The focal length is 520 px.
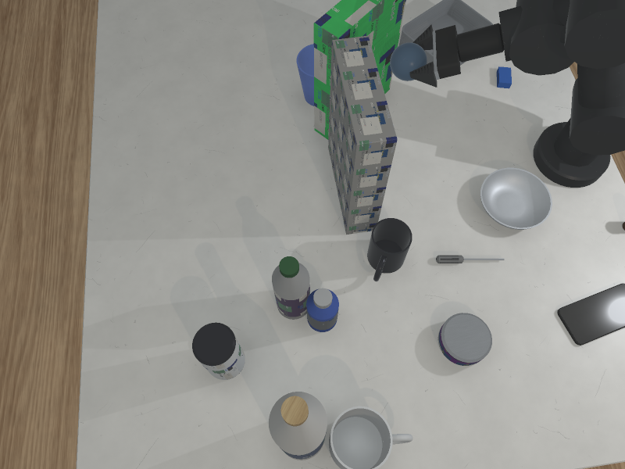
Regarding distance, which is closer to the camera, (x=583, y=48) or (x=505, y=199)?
(x=583, y=48)

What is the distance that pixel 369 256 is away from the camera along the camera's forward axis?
94.8 centimetres

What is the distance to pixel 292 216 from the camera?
39.84 inches

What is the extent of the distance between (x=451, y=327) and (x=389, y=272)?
0.491 feet

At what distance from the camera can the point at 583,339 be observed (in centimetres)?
89.5

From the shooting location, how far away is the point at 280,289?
0.808 meters

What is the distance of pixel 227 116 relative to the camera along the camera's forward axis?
1119 mm

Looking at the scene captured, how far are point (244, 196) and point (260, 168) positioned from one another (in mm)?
72

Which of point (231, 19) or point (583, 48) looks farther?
point (231, 19)

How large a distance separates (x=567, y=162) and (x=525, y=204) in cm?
11.6

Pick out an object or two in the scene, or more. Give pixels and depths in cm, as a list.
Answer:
- mug [362,439]: 83.2 cm
- ball [407,60]: 91.6 cm
- bowl [516,198]: 102.1 cm
- can [219,351]: 77.6 cm

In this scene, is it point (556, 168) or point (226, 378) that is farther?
point (556, 168)

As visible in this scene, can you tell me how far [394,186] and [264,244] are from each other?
0.937 ft

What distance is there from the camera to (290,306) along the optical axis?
857 mm

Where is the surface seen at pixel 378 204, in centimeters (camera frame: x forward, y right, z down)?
(90.3, 11.5, -5.2)

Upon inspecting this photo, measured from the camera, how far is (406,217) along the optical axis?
39.75 inches

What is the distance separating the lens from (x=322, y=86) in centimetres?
96.1

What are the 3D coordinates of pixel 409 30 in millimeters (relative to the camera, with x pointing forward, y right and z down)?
(1191, 223, -466)
